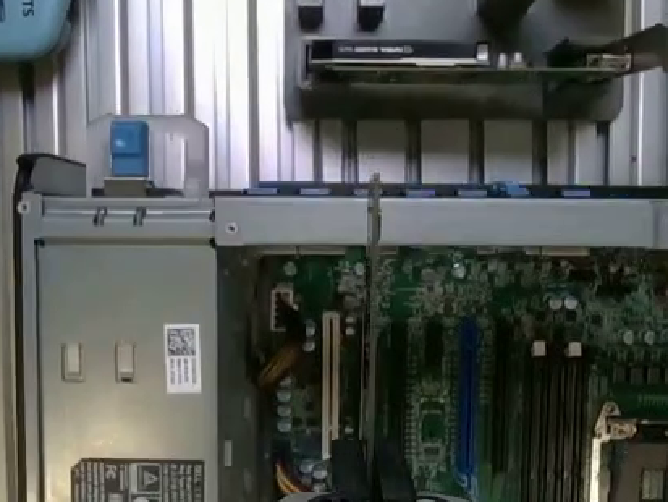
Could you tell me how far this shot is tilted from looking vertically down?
1 deg
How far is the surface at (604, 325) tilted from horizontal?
2 deg
